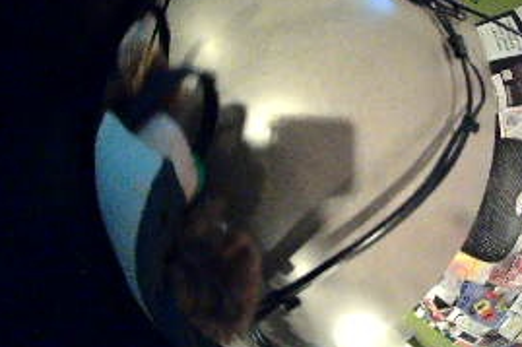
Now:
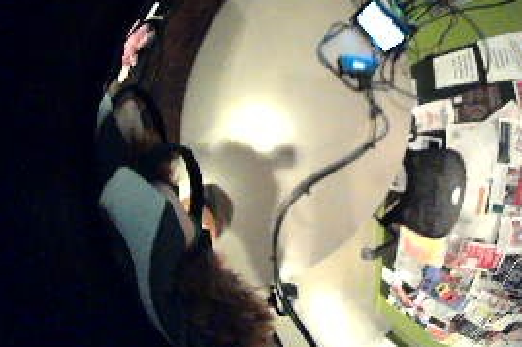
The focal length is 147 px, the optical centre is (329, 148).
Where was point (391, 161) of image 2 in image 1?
[487, 166]
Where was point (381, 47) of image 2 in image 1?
out of view
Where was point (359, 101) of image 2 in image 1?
[432, 23]
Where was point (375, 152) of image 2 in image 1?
[474, 147]
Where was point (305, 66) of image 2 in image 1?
out of view
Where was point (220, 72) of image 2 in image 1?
out of view
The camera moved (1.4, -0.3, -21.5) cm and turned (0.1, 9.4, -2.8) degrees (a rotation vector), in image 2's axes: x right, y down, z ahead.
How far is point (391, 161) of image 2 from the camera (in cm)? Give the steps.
Match in image 1: (487, 166)
Lens distortion: too large to triangulate
Depth ~ 36.8 cm
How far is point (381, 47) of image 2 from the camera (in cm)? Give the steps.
Match in image 1: out of view, so can't triangulate
Depth ~ 30.9 cm
